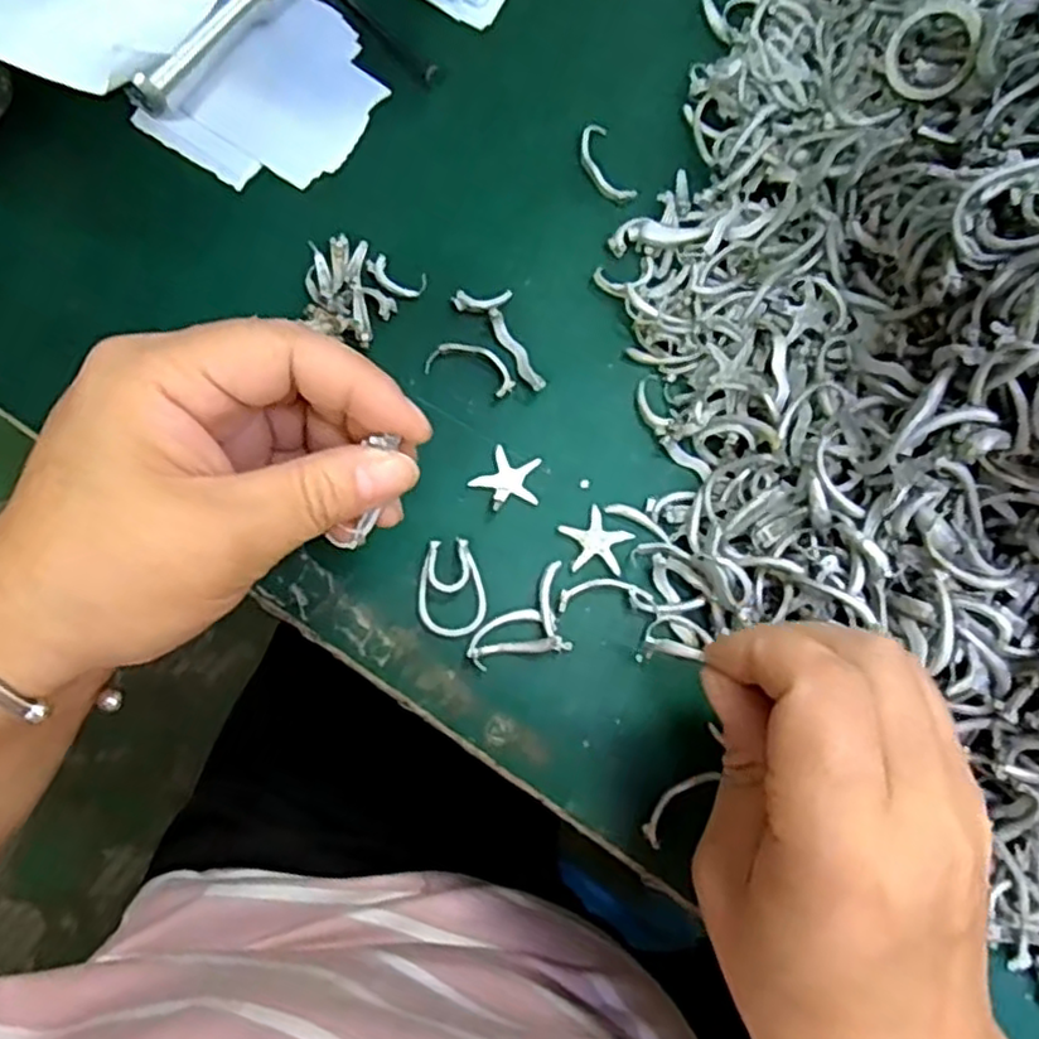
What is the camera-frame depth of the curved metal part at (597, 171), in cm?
29.6
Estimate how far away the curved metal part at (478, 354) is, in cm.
28.2
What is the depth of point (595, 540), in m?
0.270
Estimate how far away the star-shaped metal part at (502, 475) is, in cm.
27.5
